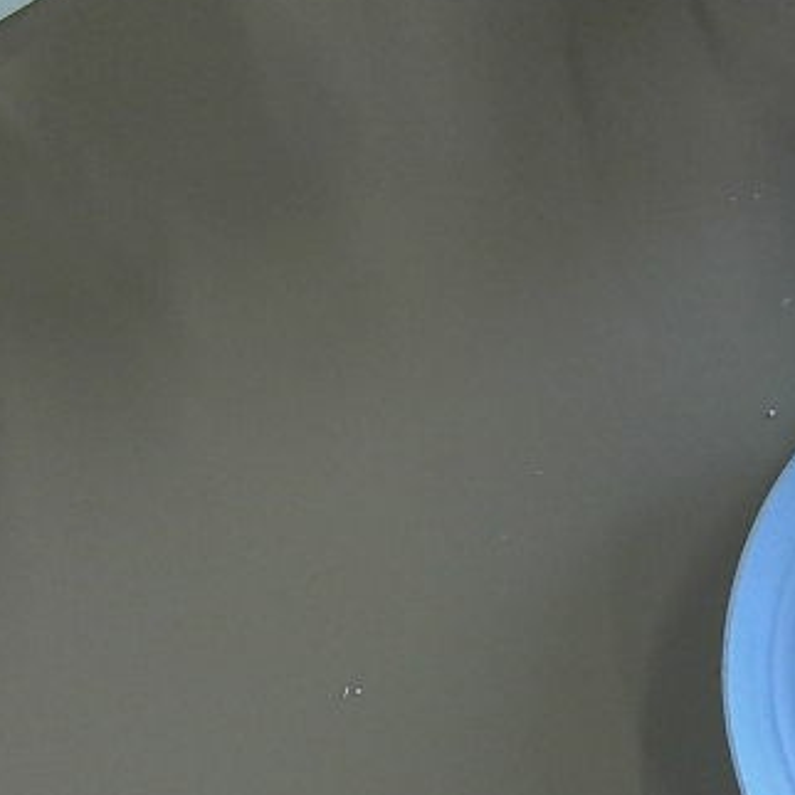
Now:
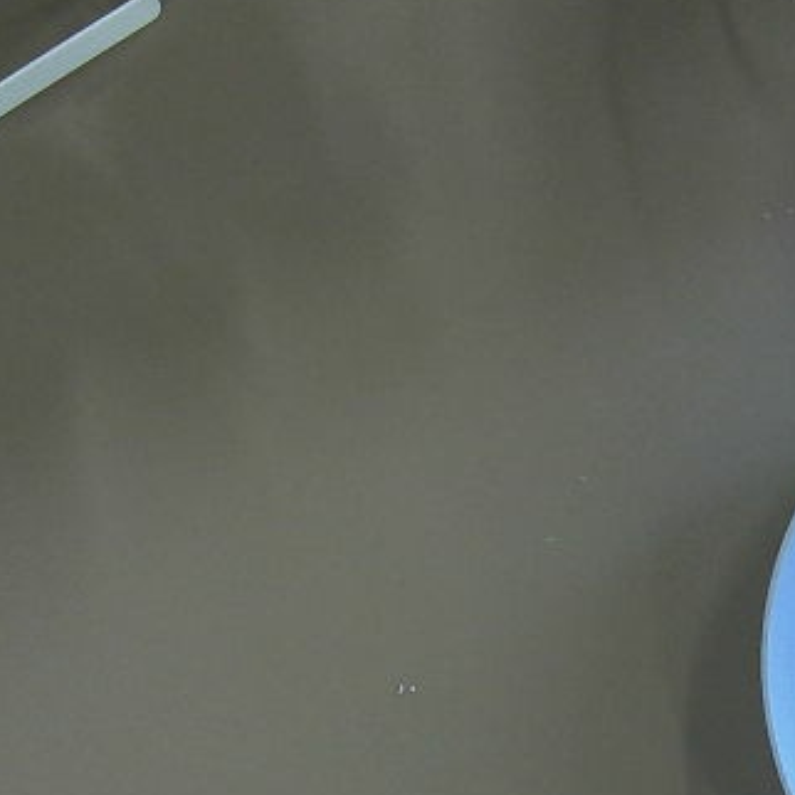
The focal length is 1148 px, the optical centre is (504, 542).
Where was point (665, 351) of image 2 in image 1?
[625, 340]
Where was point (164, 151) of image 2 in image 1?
[93, 115]
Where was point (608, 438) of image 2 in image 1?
[565, 430]
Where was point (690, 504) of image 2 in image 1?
[649, 501]
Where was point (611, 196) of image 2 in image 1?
[570, 175]
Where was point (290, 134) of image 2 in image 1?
[229, 100]
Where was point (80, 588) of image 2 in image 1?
[2, 585]
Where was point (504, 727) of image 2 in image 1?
[454, 732]
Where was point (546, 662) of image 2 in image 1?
[499, 665]
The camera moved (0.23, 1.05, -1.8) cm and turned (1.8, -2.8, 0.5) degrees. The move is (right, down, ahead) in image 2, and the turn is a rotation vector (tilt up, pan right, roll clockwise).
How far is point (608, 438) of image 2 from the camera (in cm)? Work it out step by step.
Match in image 1: (565, 430)
Lens distortion: small
Without the rotation = (565, 430) rotated by (-1.8, 2.8, -0.5) degrees = (620, 465)
Shift in y = 465 - 438 = 27 px
Pixels from centre = 465 - 542 = -77 px
Depth = (focal length * move down - pixels from centre * move ahead) / shift = (1148 * 1.05 - (-77) * (-1.8)) / 27 = (1205.4 - 138.6) / 27 = 1066.8 / 27 = 39.5 cm
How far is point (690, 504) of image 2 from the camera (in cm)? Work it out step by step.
Match in image 1: (649, 501)
Lens distortion: small
Without the rotation = (649, 501) rotated by (-1.8, 2.8, -0.5) degrees = (706, 535)
Shift in y = 535 - 504 = 31 px
Pixels from centre = 535 - 542 = -7 px
Depth = (focal length * move down - pixels from centre * move ahead) / shift = (1148 * 1.05 - (-7) * (-1.8)) / 31 = (1205.4 - 12.6) / 31 = 1192.8 / 31 = 38.5 cm
